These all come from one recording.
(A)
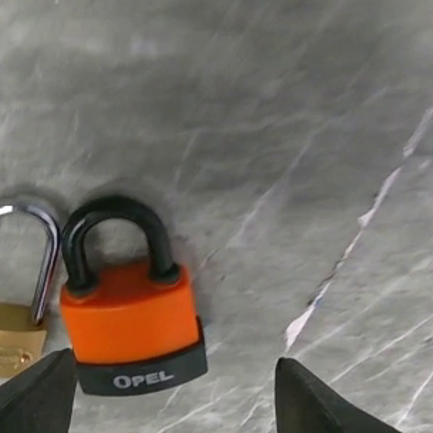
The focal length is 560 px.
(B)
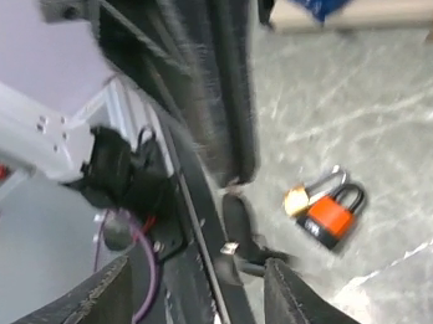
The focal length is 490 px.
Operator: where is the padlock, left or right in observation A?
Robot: Left
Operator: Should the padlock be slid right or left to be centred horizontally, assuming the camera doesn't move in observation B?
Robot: Left
